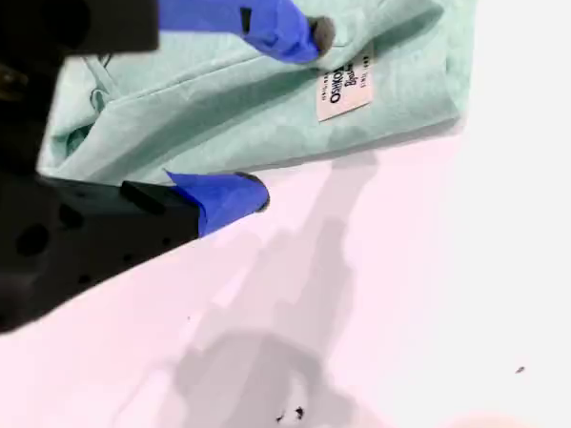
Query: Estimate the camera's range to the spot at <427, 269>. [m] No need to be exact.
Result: 0.13 m or so.
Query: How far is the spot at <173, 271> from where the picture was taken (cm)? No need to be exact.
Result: The camera is 19 cm from the spot at <173, 271>.
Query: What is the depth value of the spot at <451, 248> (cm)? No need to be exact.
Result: 12 cm, roughly.
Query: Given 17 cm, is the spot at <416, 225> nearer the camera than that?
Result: yes
